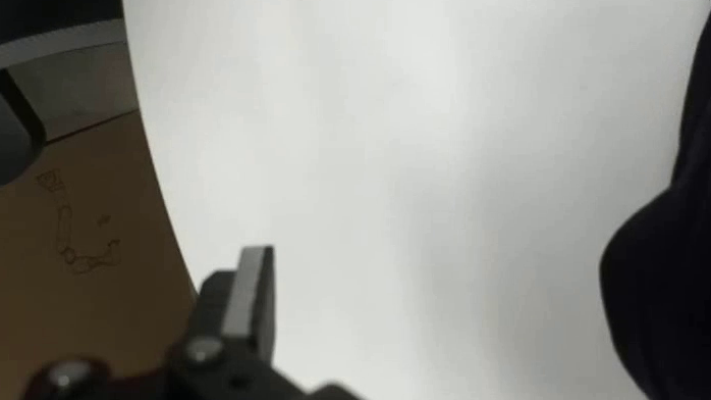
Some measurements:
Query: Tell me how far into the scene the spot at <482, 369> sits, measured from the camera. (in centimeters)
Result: 35.7 centimeters
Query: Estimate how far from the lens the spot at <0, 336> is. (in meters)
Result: 1.041 meters
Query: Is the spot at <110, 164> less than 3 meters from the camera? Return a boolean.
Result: True
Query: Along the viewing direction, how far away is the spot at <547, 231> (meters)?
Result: 0.321 meters
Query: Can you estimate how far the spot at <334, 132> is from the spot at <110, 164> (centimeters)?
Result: 96.0 centimeters
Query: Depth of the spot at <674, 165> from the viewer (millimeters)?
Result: 291 millimeters
